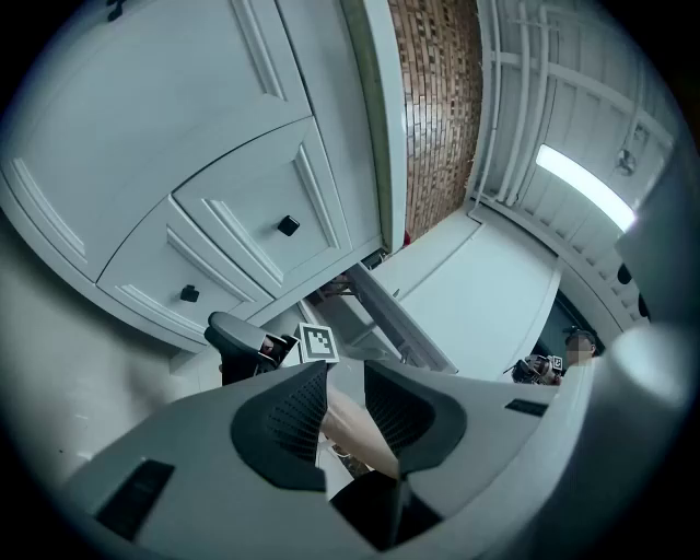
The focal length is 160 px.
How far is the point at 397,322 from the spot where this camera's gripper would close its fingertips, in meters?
0.574

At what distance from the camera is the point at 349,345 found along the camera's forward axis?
3.627ft

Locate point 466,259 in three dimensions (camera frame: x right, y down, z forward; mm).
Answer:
(1105, -173, 1376)

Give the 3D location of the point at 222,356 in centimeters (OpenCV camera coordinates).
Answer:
(-18.6, 11.4, 19.2)

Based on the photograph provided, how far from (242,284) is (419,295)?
126.8 centimetres

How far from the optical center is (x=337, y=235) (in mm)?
345

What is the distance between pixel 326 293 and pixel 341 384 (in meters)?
0.657

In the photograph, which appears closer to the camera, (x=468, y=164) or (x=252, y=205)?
(x=252, y=205)

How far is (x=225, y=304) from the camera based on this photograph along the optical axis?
30.1 cm

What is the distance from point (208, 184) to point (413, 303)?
133.7cm

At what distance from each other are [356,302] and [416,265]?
661 mm

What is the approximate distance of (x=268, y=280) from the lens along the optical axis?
0.317 metres

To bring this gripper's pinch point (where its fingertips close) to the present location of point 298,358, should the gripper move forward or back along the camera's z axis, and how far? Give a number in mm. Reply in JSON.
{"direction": "forward", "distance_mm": 96}

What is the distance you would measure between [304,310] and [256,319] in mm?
355

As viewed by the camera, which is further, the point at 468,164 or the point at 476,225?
the point at 476,225

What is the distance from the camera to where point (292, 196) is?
24.5 cm

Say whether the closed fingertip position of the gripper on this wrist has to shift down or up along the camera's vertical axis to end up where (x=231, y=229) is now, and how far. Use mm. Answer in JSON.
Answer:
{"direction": "up", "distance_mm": 129}

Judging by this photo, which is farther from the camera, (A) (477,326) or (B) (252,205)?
(A) (477,326)

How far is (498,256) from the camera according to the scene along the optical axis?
4.336 feet

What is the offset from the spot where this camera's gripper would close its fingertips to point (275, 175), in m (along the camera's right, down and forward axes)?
(-0.119, -0.205, 0.099)

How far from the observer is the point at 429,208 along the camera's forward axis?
4.532ft

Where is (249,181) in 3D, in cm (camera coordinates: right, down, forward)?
(-14.2, -13.8, 19.4)

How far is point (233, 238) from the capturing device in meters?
0.226

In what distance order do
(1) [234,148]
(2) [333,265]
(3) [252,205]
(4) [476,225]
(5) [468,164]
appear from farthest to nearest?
(4) [476,225] → (5) [468,164] → (2) [333,265] → (3) [252,205] → (1) [234,148]

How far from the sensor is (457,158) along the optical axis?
3.725 ft

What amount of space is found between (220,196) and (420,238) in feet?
5.679

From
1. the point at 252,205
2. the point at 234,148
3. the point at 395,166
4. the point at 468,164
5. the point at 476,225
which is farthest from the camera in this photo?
the point at 476,225
